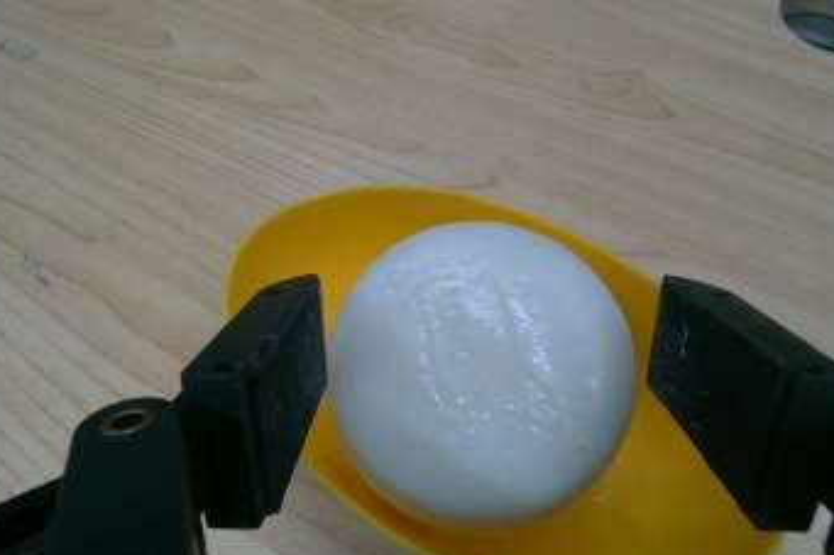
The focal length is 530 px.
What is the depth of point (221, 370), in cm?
6.8
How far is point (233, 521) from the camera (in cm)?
7.0
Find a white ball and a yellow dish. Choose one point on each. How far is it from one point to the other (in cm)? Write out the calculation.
White ball: pixel (483, 355), depth ~ 10.5 cm
Yellow dish: pixel (346, 226), depth ~ 13.7 cm
Difference across the image ~ 4.4 cm
Depth difference = 13.7 - 10.5 = 3.2 cm
Total distance = sqrt(difference across the image**2 + depth difference**2) = sqrt(4.4**2 + 3.2**2) = 5.4 cm
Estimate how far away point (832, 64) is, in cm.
21.9
